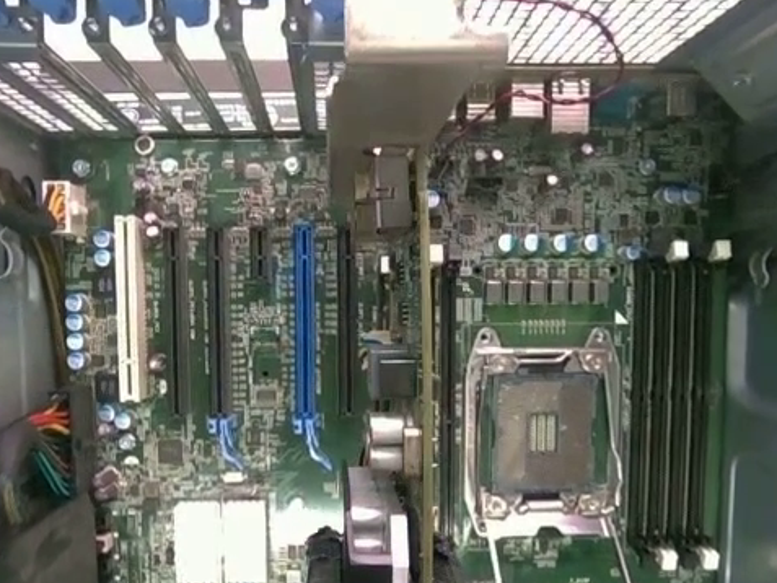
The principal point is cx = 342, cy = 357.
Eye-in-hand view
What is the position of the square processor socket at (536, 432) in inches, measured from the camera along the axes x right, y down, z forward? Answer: (3.7, 1.4, 12.3)
